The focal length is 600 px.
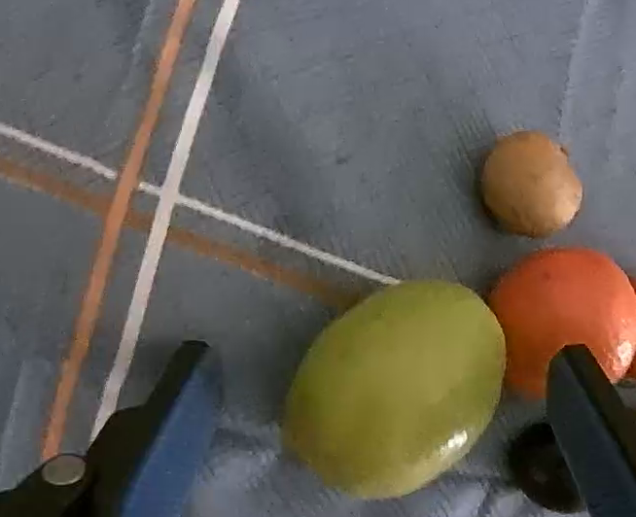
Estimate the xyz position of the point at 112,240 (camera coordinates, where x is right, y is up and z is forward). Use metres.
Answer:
(-0.044, 0.003, 0.122)

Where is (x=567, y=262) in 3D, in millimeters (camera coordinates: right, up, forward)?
(58, -2, 132)

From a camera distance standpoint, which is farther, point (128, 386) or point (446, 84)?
point (446, 84)

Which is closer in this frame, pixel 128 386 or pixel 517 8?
pixel 128 386

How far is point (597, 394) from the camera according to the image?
9.3cm

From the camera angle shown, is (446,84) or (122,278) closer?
(122,278)

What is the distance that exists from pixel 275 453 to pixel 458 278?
62 millimetres

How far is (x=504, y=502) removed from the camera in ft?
0.499

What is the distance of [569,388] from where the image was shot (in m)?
0.101

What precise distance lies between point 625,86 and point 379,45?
0.088m

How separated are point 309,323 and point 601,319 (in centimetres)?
6.7

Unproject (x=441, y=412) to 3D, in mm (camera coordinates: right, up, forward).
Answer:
(23, -30, 112)

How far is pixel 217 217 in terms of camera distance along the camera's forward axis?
13.0 cm

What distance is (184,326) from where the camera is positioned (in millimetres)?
127

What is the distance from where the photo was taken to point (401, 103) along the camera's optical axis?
0.144m

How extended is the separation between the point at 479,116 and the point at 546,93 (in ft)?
0.083

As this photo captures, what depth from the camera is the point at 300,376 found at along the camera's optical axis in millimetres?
118

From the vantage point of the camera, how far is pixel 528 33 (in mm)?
158

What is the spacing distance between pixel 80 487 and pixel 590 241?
0.483ft

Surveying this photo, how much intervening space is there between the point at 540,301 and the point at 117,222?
3.73 inches

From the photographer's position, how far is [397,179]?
5.65 inches
